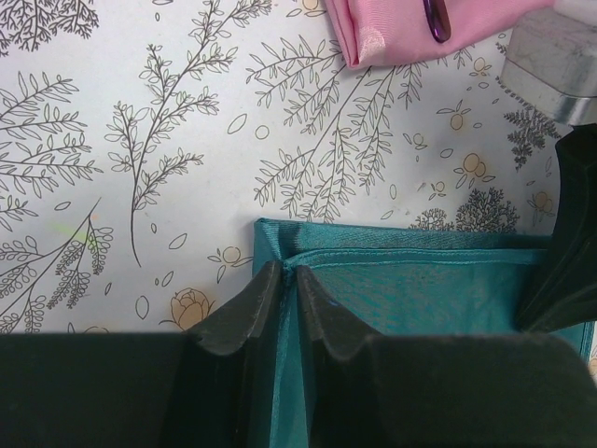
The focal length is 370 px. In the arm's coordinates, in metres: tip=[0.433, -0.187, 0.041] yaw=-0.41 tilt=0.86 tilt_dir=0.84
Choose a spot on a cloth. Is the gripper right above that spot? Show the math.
Cloth: at (378, 32)
Where the gripper would land: (284, 269)
Error right in the picture ≈ 0.040 m
Error up in the picture ≈ 0.100 m
Picture right, in the arm's axes = (cos(yaw), sin(yaw)) = (cos(-0.41), sin(-0.41)) = (0.917, -0.399)
Picture up, in the arm's axes = (-sin(yaw), cos(yaw)) = (0.399, 0.917)
Move = error right × picture right + error up × picture up = 0.040 × (0.917, -0.399) + 0.100 × (0.399, 0.917) = (0.077, 0.076) m
New position = tip + move = (0.433, -0.187) + (0.077, 0.076) = (0.510, -0.111) m
Distance to move = √(0.077² + 0.076²) = 0.108 m
Lined up (within 0.02 m)? 0.108 ≥ 0.02, so no
